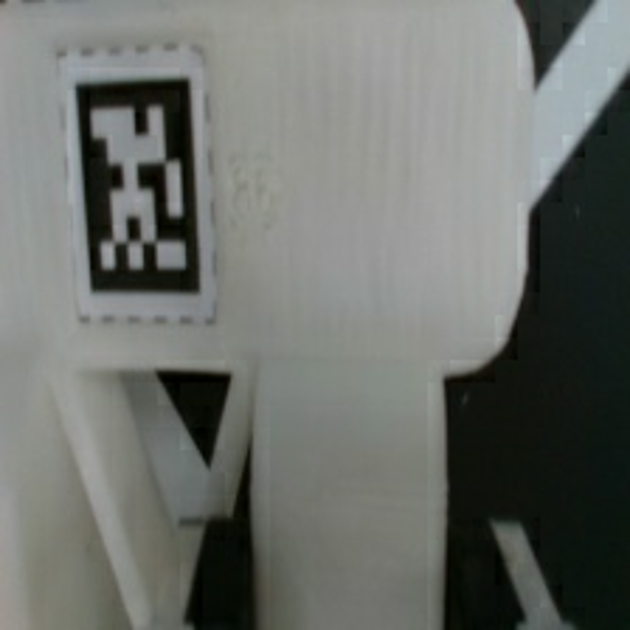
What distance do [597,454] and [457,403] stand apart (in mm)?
35

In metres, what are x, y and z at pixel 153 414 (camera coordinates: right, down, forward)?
(-0.042, 0.015, 0.112)

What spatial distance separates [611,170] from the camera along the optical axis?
101 millimetres

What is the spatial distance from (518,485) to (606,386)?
2.4 cm

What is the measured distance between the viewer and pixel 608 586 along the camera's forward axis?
0.372ft

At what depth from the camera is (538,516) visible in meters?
0.112

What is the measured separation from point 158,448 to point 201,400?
0.044 feet

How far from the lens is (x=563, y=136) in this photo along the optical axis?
10.0 cm

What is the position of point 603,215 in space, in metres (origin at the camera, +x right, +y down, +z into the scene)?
(0.065, -0.012, 0.102)

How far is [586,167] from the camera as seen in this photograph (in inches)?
3.97

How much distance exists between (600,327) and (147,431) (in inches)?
4.37

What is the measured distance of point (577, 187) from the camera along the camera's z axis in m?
0.101

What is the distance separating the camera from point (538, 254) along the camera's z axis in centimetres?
10.4

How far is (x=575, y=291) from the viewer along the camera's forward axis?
10.4cm

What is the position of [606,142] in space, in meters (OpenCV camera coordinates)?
(0.064, -0.021, 0.100)

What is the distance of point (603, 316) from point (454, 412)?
36mm

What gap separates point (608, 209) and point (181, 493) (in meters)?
0.110

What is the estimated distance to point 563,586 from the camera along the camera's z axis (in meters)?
0.114
